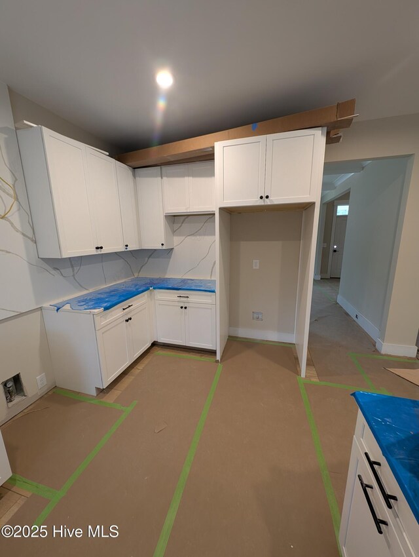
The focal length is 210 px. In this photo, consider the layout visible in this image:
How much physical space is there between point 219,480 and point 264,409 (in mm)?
711

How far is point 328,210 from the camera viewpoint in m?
7.01

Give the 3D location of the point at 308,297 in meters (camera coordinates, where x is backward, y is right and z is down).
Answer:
(-2.13, 1.01, 0.19)

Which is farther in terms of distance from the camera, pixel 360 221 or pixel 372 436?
pixel 360 221

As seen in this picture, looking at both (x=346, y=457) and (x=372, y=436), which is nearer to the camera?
(x=372, y=436)

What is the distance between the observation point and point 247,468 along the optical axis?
4.72ft

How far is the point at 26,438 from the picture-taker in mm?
1670

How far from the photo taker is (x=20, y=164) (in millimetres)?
1804

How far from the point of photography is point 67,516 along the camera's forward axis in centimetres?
121

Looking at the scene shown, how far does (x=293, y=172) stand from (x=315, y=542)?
8.29 ft

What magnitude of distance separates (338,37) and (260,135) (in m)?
0.75

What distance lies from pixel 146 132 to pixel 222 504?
350 centimetres

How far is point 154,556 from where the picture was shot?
3.44 ft

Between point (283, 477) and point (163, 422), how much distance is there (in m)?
0.97

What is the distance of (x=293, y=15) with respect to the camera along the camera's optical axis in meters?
1.22

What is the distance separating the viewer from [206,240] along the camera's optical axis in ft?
9.59

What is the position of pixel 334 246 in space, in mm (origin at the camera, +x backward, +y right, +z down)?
(-7188, 4293, -1093)

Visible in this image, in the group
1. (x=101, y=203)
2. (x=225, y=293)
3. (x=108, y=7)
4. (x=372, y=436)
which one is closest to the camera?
(x=372, y=436)

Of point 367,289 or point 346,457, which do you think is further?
point 367,289

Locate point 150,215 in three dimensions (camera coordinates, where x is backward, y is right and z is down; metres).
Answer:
(-2.83, -0.80, -0.85)

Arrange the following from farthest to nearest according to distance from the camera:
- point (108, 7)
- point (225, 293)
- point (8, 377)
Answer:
point (225, 293) → point (8, 377) → point (108, 7)

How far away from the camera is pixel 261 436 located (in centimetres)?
166

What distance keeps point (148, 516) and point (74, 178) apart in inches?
103
